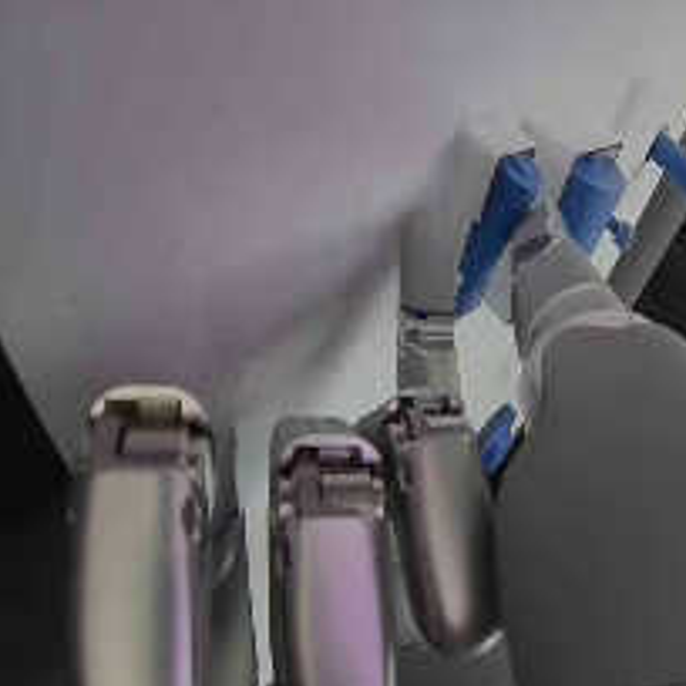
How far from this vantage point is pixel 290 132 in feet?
0.29

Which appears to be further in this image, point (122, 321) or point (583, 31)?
point (583, 31)

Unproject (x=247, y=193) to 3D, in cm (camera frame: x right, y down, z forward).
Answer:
(-2.0, -2.4, 9.1)

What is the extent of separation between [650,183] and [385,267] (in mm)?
254

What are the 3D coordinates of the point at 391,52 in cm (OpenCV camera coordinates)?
(0.8, -5.0, 9.1)

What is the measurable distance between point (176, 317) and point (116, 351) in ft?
0.04

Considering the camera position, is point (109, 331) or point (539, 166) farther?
point (539, 166)

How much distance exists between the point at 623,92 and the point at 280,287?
0.17 m

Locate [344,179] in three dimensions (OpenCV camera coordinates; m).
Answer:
(0.000, -0.031, 0.106)

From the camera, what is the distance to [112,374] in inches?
3.61

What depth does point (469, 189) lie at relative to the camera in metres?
0.13

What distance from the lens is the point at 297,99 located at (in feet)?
0.28

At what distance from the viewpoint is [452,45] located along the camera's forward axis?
0.10 meters

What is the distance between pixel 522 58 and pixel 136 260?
109 mm

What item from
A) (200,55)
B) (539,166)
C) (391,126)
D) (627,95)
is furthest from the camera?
(627,95)

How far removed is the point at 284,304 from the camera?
0.382 feet

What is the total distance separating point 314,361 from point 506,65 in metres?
0.09

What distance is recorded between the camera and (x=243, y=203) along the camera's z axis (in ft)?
0.30

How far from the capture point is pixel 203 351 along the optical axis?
0.349 feet

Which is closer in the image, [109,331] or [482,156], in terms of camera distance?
[109,331]

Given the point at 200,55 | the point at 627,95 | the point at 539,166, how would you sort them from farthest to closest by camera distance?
the point at 627,95 > the point at 539,166 > the point at 200,55

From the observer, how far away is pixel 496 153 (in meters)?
0.12

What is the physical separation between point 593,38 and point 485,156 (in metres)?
0.06
